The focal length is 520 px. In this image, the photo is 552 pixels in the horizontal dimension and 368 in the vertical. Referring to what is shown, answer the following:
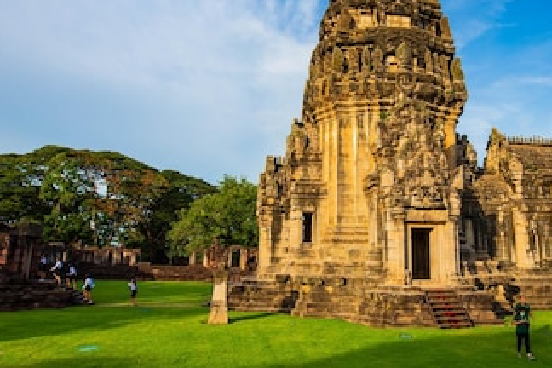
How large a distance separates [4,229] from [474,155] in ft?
76.5

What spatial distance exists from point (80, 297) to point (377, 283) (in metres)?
14.6

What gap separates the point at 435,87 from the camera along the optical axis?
75.5 feet

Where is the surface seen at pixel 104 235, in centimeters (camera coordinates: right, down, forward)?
(-1751, 523, 5729)

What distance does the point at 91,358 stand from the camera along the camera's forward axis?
12364 mm

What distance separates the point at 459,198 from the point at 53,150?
5145 centimetres

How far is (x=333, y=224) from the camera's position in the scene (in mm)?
22846

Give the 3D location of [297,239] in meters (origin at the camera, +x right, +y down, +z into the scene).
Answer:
(1.01, 2.39, 23.30)

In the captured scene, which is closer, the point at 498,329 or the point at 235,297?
the point at 498,329

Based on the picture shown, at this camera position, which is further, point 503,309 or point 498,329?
point 503,309

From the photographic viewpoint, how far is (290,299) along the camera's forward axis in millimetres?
21783

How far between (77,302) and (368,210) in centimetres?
1402

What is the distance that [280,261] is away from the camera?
24339 millimetres

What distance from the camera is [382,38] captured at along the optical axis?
23.7 metres

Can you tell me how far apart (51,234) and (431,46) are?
42076 millimetres

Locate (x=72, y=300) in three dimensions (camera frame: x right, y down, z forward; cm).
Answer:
(-909, 520, 2538)

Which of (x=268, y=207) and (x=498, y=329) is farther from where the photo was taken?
(x=268, y=207)

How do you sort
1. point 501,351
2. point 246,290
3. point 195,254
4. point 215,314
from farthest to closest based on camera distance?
point 195,254, point 246,290, point 215,314, point 501,351

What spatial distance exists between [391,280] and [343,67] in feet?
34.5

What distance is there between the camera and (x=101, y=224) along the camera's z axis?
57.0 meters

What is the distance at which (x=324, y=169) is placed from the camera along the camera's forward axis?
24157mm

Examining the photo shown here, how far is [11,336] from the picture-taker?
51.8 feet

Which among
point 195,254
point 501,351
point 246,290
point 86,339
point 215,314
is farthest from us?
point 195,254
